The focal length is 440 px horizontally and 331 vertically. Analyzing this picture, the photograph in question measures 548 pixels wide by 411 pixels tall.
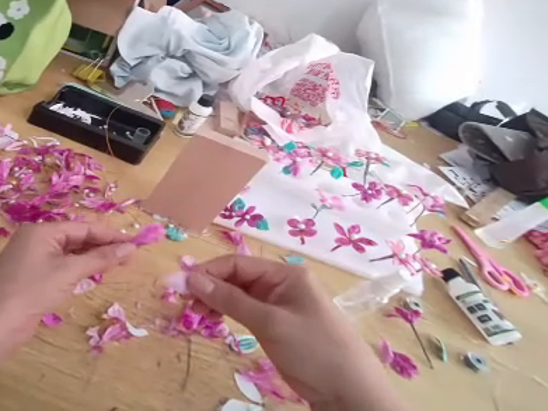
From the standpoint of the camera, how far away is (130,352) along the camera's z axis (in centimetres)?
38.5

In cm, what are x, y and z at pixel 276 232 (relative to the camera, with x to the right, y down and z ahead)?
(0.0, 3.8, 55.8)

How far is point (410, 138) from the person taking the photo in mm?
1042

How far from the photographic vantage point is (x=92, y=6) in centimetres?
54.6

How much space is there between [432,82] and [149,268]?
0.971 meters

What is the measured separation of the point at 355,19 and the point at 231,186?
3.107ft

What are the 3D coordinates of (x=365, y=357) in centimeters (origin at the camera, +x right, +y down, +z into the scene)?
(4.3, 10.1, 29.0)

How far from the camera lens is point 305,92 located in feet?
2.672

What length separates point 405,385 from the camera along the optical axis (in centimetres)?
51.2

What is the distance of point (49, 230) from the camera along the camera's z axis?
300 millimetres

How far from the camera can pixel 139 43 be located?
0.631 metres

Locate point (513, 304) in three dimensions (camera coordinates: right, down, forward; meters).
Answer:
(0.284, 0.147, 0.706)

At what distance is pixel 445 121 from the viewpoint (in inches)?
46.41

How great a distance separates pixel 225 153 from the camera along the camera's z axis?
1.367 feet
